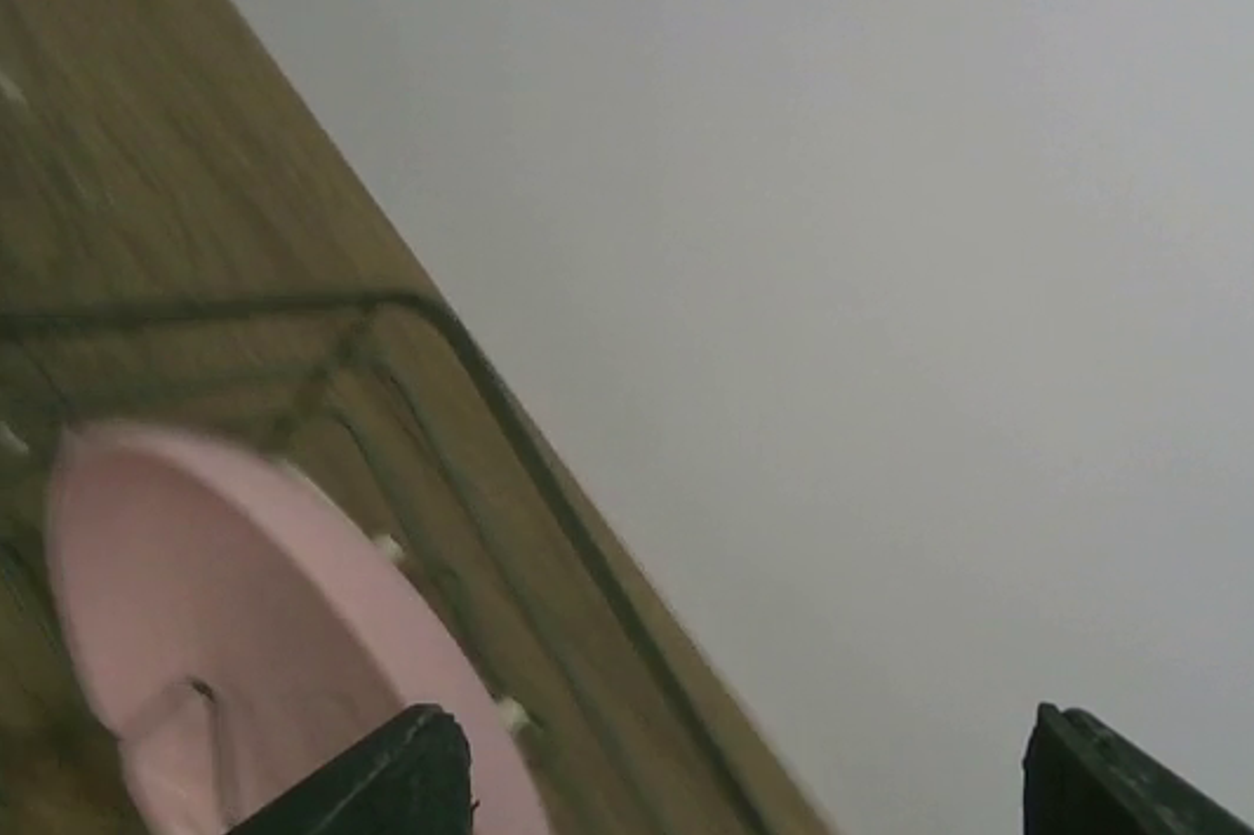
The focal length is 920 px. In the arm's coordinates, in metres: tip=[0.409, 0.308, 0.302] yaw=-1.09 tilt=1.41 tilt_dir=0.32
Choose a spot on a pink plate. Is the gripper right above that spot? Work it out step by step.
Pink plate: pixel (161, 560)
Going straight down, the gripper lands: below the picture
Error right in the picture ≈ -0.049 m
Error up in the picture ≈ 0.114 m
Picture right, in the arm's axes = (cos(yaw), sin(yaw)) = (cos(-1.09), sin(-1.09)) = (0.462, -0.887)
Picture up, in the arm's axes = (-sin(yaw), cos(yaw)) = (0.887, 0.462)
Move = error right · picture right + error up · picture up = -0.049 · (0.462, -0.887) + 0.114 · (0.887, 0.462) = (0.078, 0.096) m
Goal = tip + move = (0.409, 0.308) + (0.078, 0.096) = (0.487, 0.404) m
Length of the move = √(0.078² + 0.096²) = 0.124 m
Lined up (within 0.02 m)? 0.124 ≥ 0.02, so no
